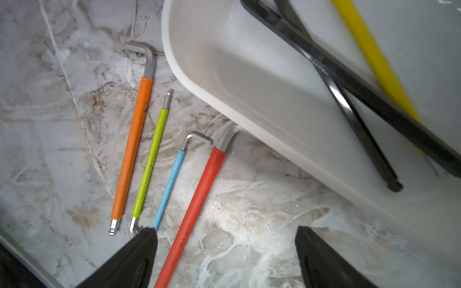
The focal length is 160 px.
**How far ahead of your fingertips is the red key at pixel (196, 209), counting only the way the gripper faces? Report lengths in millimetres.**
54 mm

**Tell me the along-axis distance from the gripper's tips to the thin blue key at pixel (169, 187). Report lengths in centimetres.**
7.5 cm

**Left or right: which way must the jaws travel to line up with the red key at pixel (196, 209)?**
left

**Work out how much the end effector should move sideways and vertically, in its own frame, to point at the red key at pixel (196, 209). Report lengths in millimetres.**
left by 32 mm / down by 40 mm

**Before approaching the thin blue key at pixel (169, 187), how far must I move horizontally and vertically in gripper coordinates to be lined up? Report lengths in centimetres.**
left by 6.4 cm / down by 3.1 cm

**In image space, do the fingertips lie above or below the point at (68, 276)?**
above

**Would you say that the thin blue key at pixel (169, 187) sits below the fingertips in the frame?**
no

